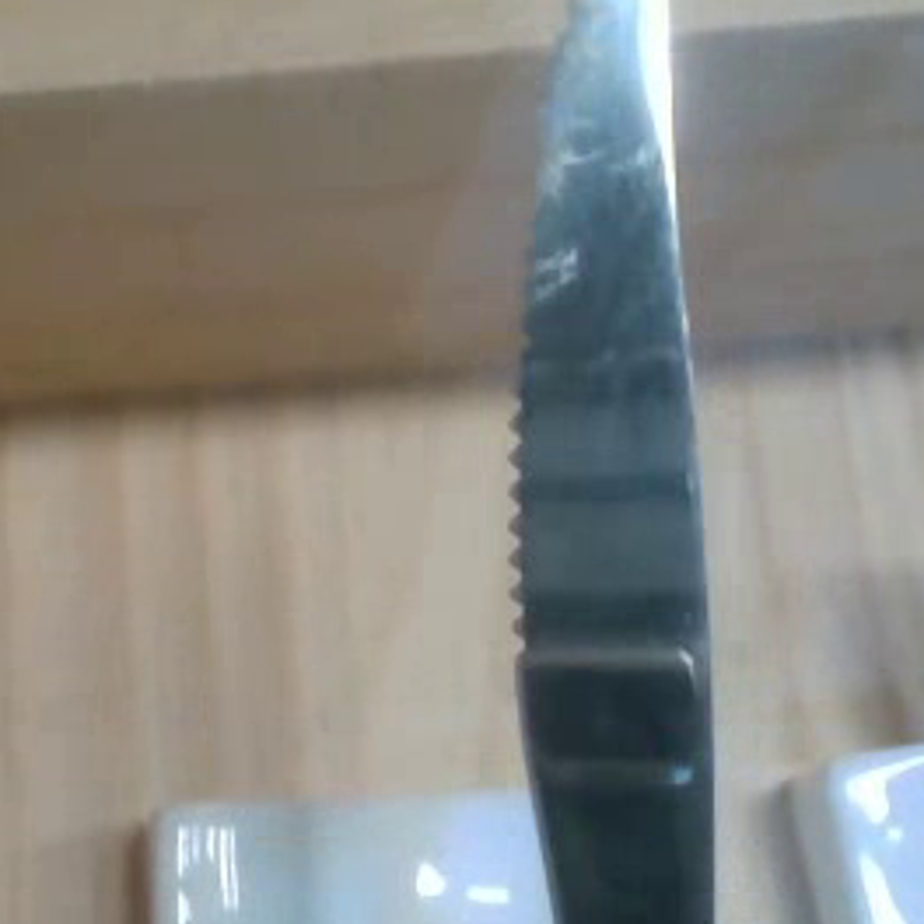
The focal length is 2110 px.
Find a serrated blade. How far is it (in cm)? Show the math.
Location: (610, 558)
Edges: (521, 501), (699, 495)
Size in the image = √((699 − 521)² + (501 − 495)²) = 178 px
Physical size ≈ 1.4 cm
Depth = focal length × physical size / size in the image = 2110 × 1.4 / 178 = 16.6 cm
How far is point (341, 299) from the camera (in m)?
0.294
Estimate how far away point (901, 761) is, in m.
0.288
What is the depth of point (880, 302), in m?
0.310
